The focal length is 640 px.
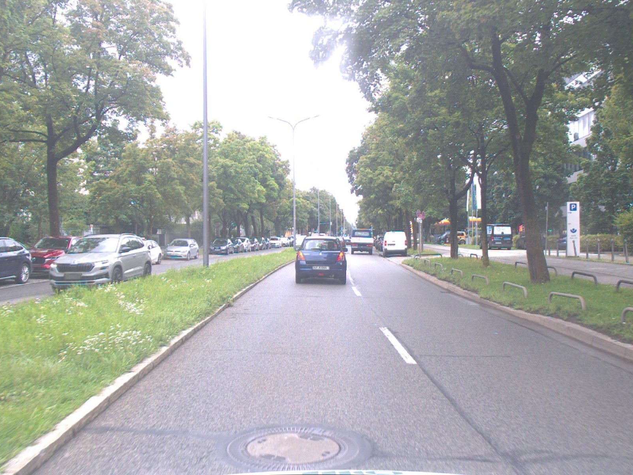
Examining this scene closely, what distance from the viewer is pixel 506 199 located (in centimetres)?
7616

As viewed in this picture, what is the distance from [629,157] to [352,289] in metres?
23.4

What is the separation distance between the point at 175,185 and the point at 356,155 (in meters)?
23.9

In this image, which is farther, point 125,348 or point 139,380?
point 125,348

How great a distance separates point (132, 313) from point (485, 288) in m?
10.1

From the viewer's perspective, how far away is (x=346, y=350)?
27.2ft

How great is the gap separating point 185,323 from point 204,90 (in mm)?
11146

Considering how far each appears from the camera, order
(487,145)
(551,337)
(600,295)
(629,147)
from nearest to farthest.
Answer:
1. (551,337)
2. (600,295)
3. (487,145)
4. (629,147)

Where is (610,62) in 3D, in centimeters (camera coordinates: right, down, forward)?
(471, -267, 1022)

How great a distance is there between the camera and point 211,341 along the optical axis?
9.09 meters

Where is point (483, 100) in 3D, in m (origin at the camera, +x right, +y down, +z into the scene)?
(5.37, -4.21, 20.53)

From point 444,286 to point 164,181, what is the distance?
33.4 m

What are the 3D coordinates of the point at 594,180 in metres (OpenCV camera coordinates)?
(20.99, -4.08, 48.21)

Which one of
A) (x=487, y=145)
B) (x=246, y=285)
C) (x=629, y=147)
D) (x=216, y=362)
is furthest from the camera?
(x=629, y=147)

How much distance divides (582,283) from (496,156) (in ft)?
37.7

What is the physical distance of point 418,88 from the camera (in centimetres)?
2015

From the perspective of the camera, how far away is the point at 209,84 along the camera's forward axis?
19419 millimetres

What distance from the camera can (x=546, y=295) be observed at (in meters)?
14.2

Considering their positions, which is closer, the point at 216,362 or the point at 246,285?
the point at 216,362

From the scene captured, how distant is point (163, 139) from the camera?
46.8m

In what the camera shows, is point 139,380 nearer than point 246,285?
Yes

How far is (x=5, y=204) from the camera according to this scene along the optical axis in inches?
1615

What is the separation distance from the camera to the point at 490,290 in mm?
16202
